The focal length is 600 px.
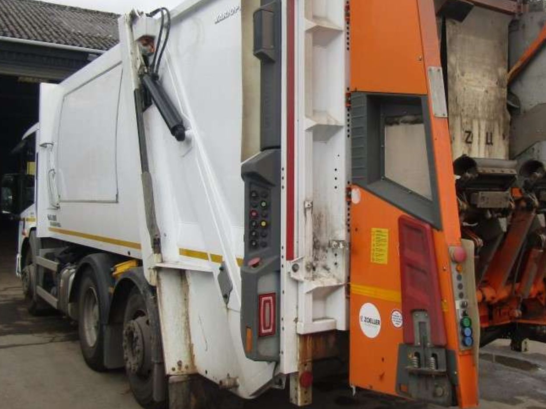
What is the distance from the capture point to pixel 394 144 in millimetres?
3123

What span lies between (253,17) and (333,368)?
6.78 feet

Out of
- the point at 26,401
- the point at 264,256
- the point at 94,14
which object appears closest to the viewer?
the point at 264,256

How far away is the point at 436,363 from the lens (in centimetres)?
283

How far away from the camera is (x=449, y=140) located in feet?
9.45

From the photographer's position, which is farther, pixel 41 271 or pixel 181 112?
pixel 41 271

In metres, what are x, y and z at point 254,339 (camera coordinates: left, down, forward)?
(0.10, 0.74, 3.36)

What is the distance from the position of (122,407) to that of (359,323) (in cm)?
272

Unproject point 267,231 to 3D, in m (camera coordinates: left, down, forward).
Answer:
(0.02, 0.15, 3.39)

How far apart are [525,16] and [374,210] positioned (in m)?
2.24

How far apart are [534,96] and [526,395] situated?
267cm

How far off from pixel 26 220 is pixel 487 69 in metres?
7.33

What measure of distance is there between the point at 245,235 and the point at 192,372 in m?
1.35

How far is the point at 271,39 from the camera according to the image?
131 inches

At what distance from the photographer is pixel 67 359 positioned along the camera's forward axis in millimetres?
6631

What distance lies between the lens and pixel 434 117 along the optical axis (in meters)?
2.85

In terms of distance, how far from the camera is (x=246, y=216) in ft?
11.3

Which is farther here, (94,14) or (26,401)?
(94,14)

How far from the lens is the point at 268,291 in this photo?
335cm

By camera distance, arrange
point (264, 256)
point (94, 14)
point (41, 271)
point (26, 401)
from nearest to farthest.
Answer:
point (264, 256) < point (26, 401) < point (41, 271) < point (94, 14)

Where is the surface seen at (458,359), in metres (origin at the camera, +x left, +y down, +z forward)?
(-0.86, 0.72, 2.78)

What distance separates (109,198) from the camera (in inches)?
230

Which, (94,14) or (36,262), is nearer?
(36,262)
